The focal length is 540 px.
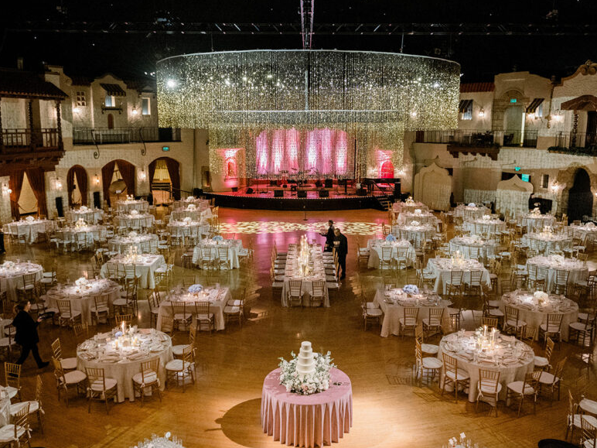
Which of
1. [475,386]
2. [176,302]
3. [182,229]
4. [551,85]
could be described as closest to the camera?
[475,386]

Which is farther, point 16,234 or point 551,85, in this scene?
point 551,85

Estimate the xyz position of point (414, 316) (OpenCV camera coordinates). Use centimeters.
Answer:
(212, 169, 992)

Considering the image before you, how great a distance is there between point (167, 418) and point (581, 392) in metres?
5.99

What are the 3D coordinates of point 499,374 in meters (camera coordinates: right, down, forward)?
(2.76, 2.06, 7.39)

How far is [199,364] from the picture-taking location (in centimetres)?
892

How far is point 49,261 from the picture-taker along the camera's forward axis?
15.6m

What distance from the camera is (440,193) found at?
24.5 metres

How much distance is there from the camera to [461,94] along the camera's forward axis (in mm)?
25807

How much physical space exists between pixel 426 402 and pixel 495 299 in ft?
17.8

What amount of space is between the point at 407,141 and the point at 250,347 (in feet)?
64.7

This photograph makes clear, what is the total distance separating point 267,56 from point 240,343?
6.56 m

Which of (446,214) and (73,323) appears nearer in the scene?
(73,323)

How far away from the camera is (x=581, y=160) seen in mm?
20365

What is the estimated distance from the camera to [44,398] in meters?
7.87

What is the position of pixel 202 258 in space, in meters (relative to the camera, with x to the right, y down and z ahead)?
(-2.52, 0.92, 14.45)

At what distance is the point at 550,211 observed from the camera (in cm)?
2176

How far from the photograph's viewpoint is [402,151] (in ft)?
87.2

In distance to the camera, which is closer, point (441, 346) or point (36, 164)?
point (441, 346)

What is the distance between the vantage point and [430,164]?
26.4m

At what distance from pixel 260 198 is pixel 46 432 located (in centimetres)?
1848

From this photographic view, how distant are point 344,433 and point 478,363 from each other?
7.29ft

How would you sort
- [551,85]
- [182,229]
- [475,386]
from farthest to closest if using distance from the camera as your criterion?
[551,85] → [182,229] → [475,386]
